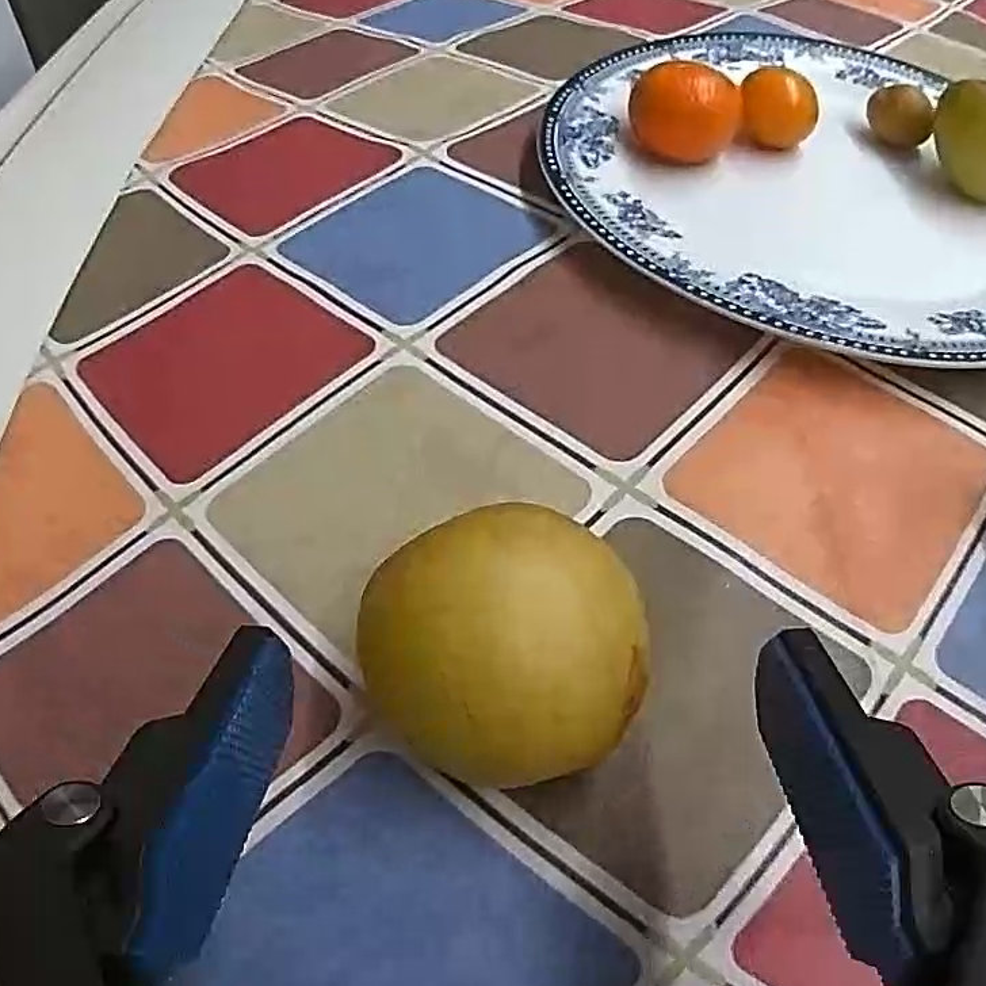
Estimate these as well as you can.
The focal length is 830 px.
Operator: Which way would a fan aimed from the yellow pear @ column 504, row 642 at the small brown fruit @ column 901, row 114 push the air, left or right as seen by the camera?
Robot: right
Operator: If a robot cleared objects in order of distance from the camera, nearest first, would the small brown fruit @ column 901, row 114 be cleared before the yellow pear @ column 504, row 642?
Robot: no
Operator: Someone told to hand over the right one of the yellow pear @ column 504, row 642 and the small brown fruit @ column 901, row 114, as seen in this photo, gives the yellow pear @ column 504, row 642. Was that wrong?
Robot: yes
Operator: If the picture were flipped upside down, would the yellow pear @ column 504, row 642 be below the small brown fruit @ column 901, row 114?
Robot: no
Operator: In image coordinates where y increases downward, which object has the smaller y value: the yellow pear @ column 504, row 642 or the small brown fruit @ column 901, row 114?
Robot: the small brown fruit
